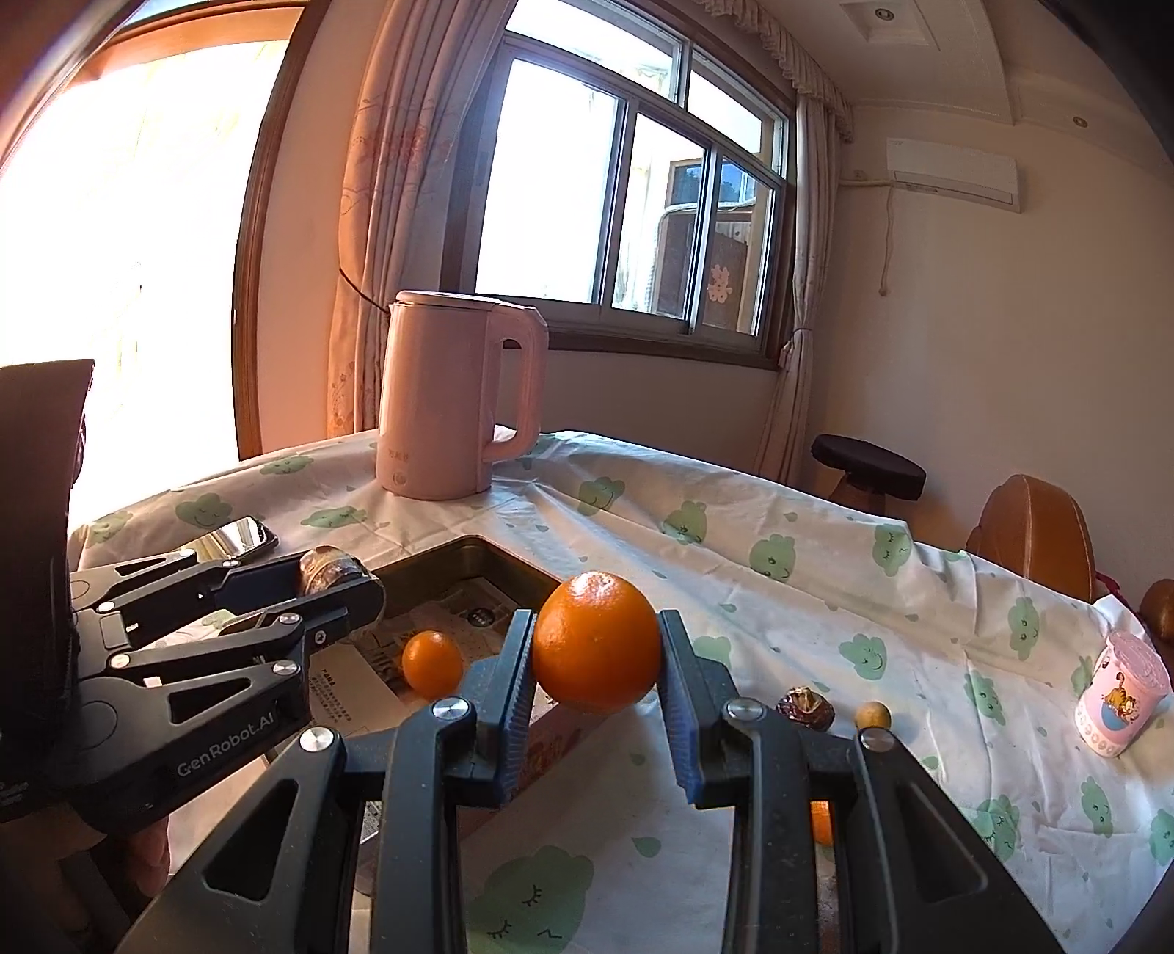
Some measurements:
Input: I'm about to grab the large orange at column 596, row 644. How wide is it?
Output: Approximately 3.1 centimeters.
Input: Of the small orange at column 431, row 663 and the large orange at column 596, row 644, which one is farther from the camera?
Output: The small orange.
